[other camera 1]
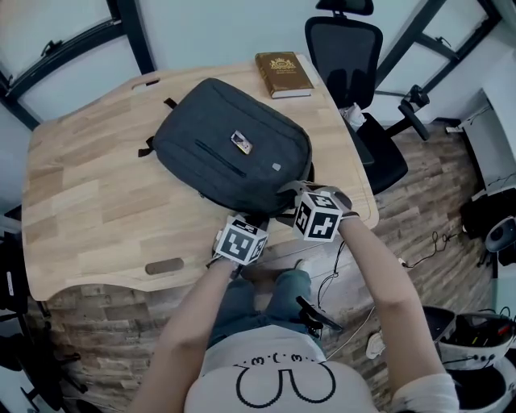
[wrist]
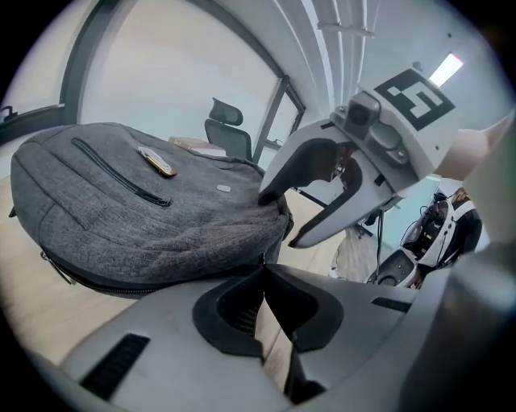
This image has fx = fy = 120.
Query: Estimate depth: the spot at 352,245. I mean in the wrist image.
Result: 175.3 centimeters
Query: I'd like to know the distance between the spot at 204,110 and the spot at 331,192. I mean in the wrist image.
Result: 263.5 centimeters
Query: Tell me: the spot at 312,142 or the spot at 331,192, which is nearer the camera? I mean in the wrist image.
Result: The spot at 312,142
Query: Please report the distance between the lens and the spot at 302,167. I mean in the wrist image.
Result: 11.8 centimeters
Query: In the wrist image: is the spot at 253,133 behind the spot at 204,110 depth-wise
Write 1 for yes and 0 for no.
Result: 1
